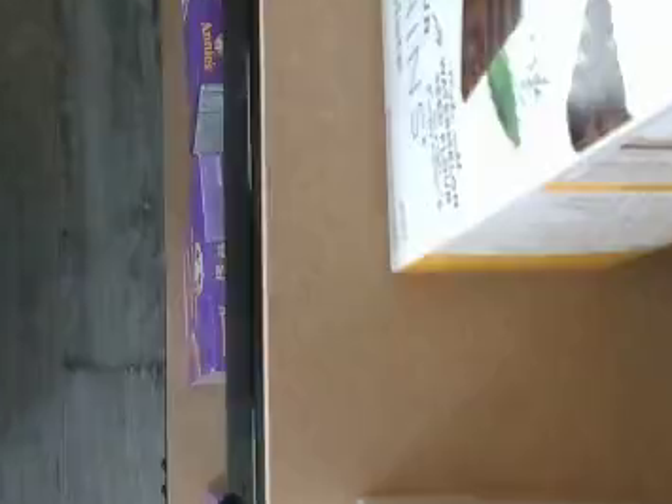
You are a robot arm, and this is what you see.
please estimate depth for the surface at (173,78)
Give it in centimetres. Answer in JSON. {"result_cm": 95.1}
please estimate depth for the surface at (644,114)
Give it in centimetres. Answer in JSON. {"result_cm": 13.6}
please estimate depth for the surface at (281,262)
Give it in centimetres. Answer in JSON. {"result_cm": 26.1}
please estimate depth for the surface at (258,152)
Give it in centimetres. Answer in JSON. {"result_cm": 27.5}
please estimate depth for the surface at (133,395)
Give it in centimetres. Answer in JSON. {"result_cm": 95.9}
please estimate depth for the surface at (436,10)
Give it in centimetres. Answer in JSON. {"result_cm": 21.7}
